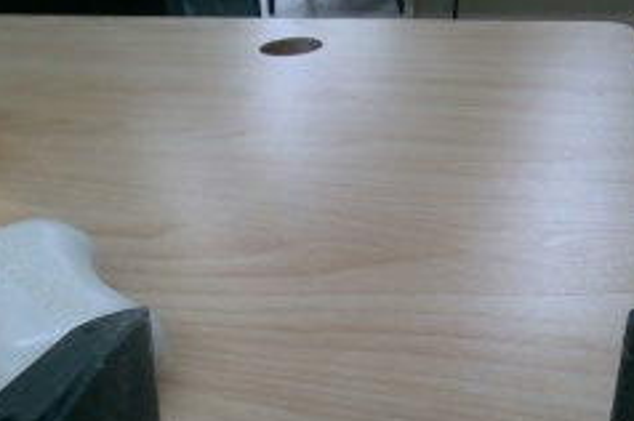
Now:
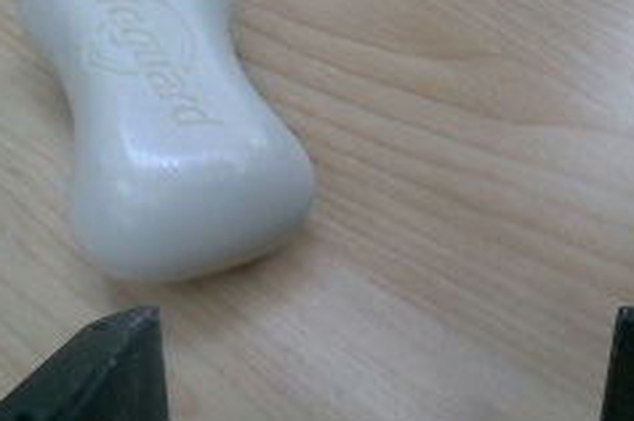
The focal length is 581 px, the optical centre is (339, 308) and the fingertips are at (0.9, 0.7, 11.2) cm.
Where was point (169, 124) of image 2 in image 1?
[43, 313]
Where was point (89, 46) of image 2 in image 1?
out of view
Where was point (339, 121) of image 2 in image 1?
[191, 306]
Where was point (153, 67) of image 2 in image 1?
[31, 287]
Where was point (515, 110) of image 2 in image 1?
[321, 266]
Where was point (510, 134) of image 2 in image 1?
[319, 281]
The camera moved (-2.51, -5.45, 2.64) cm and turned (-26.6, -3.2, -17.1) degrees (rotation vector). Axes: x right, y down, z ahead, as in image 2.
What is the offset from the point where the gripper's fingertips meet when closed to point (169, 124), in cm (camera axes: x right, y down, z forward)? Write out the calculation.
In image 1: (43, 313)
Lens distortion: small
Without the rotation = (43, 313) rotated by (26.6, 3.2, 17.1) degrees = (99, -68)
Parallax in y = -68 - 124 = -192 px
Pixels from centre = -68 - 308 = -376 px
Depth = (focal length * move down - pixels from centre * move ahead) / parallax = (581 * (-5.45) - (-376) * 2.64) / (-192) = (-3166.45 - (-992.64)) / (-192) = -2173.81 / (-192) = 11.3 cm
Right of the camera = (x - centre x) * depth / focal length = (169 - 339) * 11.3 / 581 = -3.3 cm
Down from the camera = (y - centre y) * depth / focal length = (124 - 308) * 11.3 / 581 = -3.6 cm
From the fingertips = (right, down, depth) - fingertips = (-3.3, -3.6, 11.3) - (0.9, 0.7, 11.2) = (-4.2, -4.3, 0.1) cm
Between the fingers? no
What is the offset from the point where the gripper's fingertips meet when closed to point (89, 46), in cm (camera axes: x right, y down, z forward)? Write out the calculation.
In image 1: out of view, so can't triangulate
Depth ~ 12.1 cm
Right of the camera = (x - centre x) * depth / focal length = (89 - 339) * 12.1 / 581 = -5.2 cm
Down from the camera = (y - centre y) * depth / focal length = (46 - 308) * 12.1 / 581 = -5.5 cm
From the fingertips = (right, down, depth) - fingertips = (-5.2, -5.5, 12.1) - (0.9, 0.7, 11.2) = (-6.1, -6.2, 0.9) cm
Between the fingers? no
